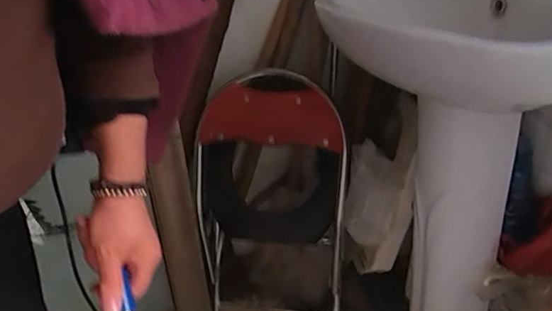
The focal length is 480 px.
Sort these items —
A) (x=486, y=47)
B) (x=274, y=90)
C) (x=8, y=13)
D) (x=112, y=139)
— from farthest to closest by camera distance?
1. (x=274, y=90)
2. (x=486, y=47)
3. (x=112, y=139)
4. (x=8, y=13)

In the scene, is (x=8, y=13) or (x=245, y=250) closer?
(x=8, y=13)

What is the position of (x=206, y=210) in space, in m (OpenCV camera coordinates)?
(-0.165, 0.132, 1.181)

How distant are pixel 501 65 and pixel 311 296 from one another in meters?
0.817

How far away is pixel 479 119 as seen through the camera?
2.645ft

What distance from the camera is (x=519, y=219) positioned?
1000 millimetres

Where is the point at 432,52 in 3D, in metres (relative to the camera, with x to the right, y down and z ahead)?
(0.228, -0.151, 0.692)

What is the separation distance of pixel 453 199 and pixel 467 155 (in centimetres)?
11.3

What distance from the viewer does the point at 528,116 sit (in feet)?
3.254

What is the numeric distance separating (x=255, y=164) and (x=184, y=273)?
35.8cm

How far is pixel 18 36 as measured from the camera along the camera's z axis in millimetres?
253

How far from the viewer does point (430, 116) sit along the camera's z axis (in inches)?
35.52

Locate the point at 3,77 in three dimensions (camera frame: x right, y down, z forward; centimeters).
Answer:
(-13.7, -3.9, 25.3)

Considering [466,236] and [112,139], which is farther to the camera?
[466,236]

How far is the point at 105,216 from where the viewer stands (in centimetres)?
46.4

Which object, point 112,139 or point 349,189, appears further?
point 349,189

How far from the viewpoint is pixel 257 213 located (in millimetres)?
1170

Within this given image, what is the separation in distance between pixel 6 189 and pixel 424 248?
0.918 metres

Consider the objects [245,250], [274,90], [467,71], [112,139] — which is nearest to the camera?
[112,139]

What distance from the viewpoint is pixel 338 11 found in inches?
35.20

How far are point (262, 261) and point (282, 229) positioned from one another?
29.9cm

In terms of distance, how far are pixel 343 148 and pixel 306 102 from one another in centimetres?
13.3

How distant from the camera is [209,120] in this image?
1242mm
